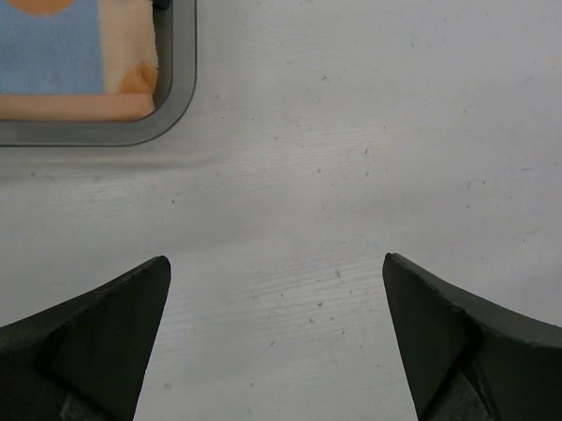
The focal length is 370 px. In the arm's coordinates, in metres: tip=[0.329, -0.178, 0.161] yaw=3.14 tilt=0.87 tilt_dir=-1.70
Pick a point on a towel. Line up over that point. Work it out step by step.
Towel: pixel (73, 44)
Spot straight below the gripper: (256, 233)
Offset right in the image: about -0.112 m
Offset up in the image: about 0.117 m
Image right, in the arm's axes = (cos(yaw), sin(yaw)) = (cos(3.14), sin(3.14)) = (-1.000, 0.002)
Image up, in the arm's axes = (-sin(yaw), cos(yaw)) = (-0.002, -1.000)
Move = offset right * image right + offset up * image up = -0.112 * (-1.000, 0.002) + 0.117 * (-0.002, -1.000) = (0.112, -0.117) m
New position = tip + move = (0.329, -0.178) + (0.112, -0.117) = (0.441, -0.295) m
Distance to move = sqrt(0.112^2 + (-0.117)^2) = 0.162 m
Lined up already (within 0.02 m)? 0.162 >= 0.02, so no
